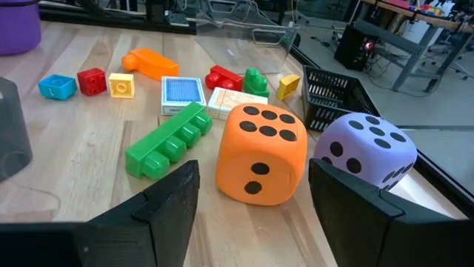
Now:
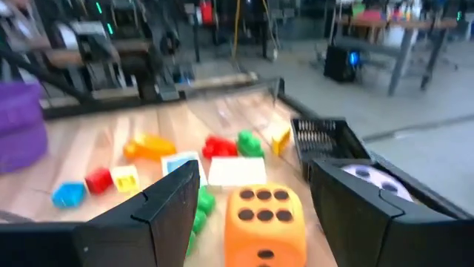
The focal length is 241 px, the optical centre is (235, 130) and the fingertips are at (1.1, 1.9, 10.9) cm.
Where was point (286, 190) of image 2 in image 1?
[292, 115]
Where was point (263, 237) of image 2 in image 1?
[263, 148]
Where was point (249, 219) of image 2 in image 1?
[251, 130]
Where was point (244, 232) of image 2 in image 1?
[244, 140]
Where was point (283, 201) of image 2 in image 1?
[288, 123]
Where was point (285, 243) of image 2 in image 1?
[284, 159]
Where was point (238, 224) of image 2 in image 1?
[238, 132]
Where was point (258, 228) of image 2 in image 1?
[259, 140]
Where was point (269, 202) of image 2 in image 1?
[273, 120]
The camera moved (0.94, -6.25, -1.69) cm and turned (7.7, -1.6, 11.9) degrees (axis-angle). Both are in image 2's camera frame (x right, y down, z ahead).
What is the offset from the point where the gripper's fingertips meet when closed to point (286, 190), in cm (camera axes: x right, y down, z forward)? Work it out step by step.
In image 1: (292, 115)
Lens distortion: small
With the camera's turn undone = (292, 115) rotated by (-7.7, 1.6, -11.9) degrees = (298, 135)
Shift in y = 135 − 190 = -55 px
Pixels from centre = 135 − 130 = 5 px
Depth = (focal length × move down − pixels from centre × move ahead) ÷ shift = (241 × (-6.25) − 5 × (-1.69)) ÷ (-55) = (-1506.25 − (-8.45)) ÷ (-55) = -1497.8 ÷ (-55) = 27.2 cm
Right of the camera = (x − centre x) × depth ÷ focal length = (286 − 235) × 27.2 ÷ 241 = 5.8 cm
Down from the camera = (y − centre y) × depth ÷ focal length = (190 − 130) × 27.2 ÷ 241 = 6.8 cm
Offset = (right, down, depth) − fingertips = (5.8, 6.8, 27.2) − (1.1, 1.9, 10.9) = (4.7, 4.9, 16.3) cm
Would the fingertips close on that exact spot? no
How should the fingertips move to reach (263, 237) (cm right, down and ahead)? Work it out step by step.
In image 1: (263, 148)
Lens distortion: small
With the camera's turn undone = (263, 148) rotated by (-7.7, 1.6, -11.9) degrees = (277, 174)
Shift in y = 174 − 237 = -63 px
Pixels from centre = 174 − 130 = 44 px
Depth = (focal length × move down − pixels from centre × move ahead) ÷ shift = (241 × (-6.25) − 44 × (-1.69)) ÷ (-63) = (-1506.25 − (-74.36)) ÷ (-63) = -1431.89 ÷ (-63) = 22.7 cm
Right of the camera = (x − centre x) × depth ÷ focal length = (263 − 235) × 22.7 ÷ 241 = 2.6 cm
Down from the camera = (y − centre y) × depth ÷ focal length = (237 − 130) × 22.7 ÷ 241 = 10.1 cm
Offset = (right, down, depth) − fingertips = (2.6, 10.1, 22.7) − (1.1, 1.9, 10.9) = (1.5, 8.2, 11.8) cm
Would the fingertips close on that exact spot? no
